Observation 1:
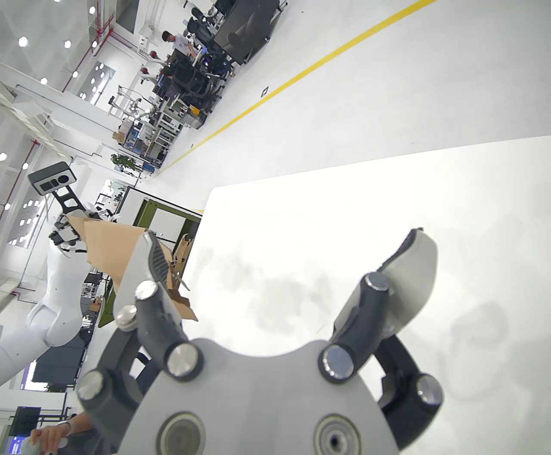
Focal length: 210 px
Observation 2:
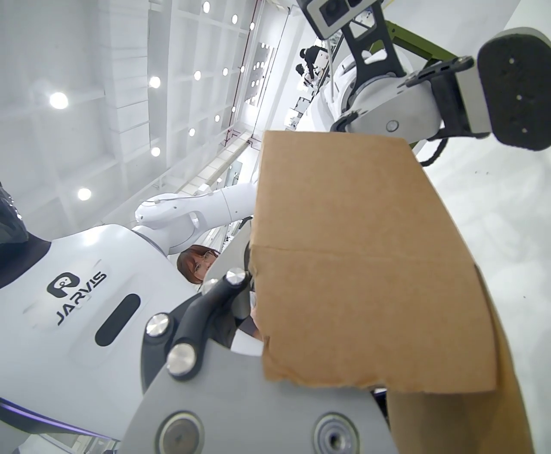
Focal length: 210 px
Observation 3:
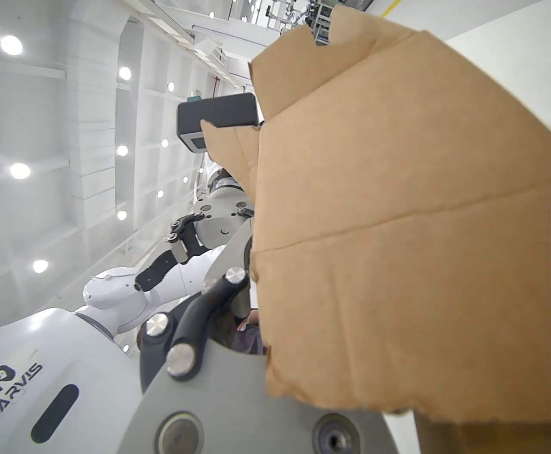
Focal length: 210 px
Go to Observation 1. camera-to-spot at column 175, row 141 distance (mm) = 5129
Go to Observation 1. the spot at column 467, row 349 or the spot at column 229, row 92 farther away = spot at column 229, row 92
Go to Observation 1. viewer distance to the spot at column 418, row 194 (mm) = 278
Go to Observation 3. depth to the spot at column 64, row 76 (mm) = 3024
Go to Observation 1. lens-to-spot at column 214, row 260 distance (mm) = 653
